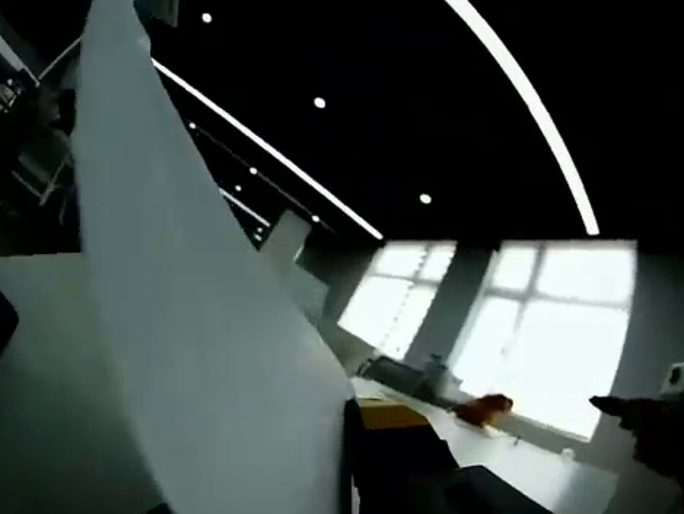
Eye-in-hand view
How far is the surface at (x=397, y=335) located from the surface at (x=444, y=354)? Reply in plain English. Approximately 2.9 ft.
distance camera the surface at (x=444, y=354)
Reply in plain English. Roughly 10.1 ft.
I need to know: is the surface at (x=250, y=227) nearer the camera than the surface at (x=429, y=260) is? Yes or no? No
The surface at (x=512, y=304) closer than the surface at (x=397, y=335)? Yes or no? Yes
